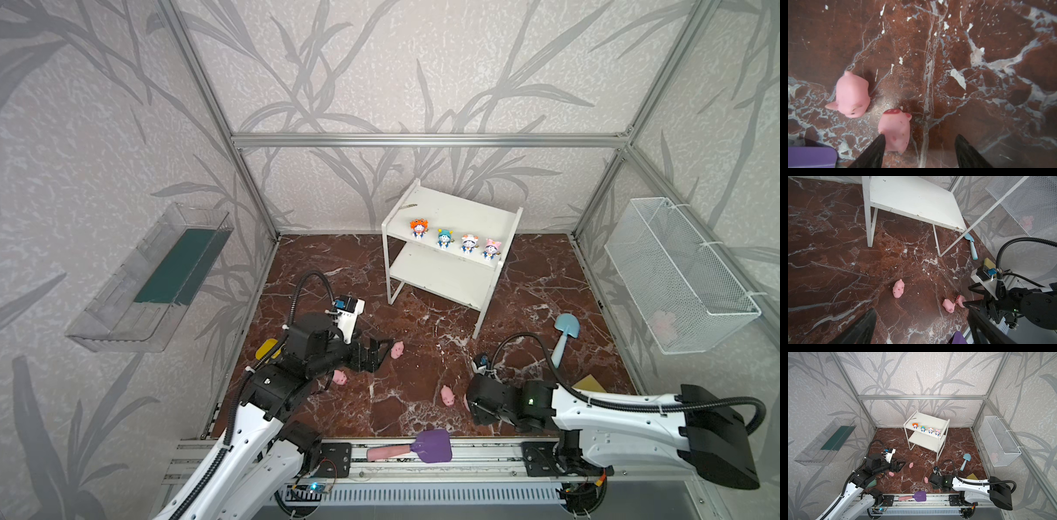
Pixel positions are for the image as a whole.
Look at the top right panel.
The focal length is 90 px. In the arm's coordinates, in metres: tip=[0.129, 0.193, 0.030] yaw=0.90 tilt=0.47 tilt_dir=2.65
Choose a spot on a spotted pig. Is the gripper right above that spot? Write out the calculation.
Spotted pig: pixel (894, 129)
Spot straight below the gripper: (919, 127)
Gap right in the image: about -0.022 m
Gap up in the image: about 0.010 m, after correcting for the viewing angle (in raw pixels, the point is below the landing spot)
Image right, in the arm's axes = (cos(yaw), sin(yaw)) = (cos(0.90), sin(0.90)) = (0.622, 0.783)
Image up, in the arm's axes = (-sin(yaw), cos(yaw)) = (-0.783, 0.622)
Move = gap right * image right + gap up * image up = -0.022 * (0.622, 0.783) + 0.010 * (-0.783, 0.622) = (-0.022, -0.011) m
New position = tip + move = (0.129, 0.193) + (-0.022, -0.011) = (0.107, 0.182) m
Distance to move = sqrt((-0.022)^2 + (-0.011)^2) = 0.025 m
Lined up (within 0.02 m)? 0.025 >= 0.02, so no
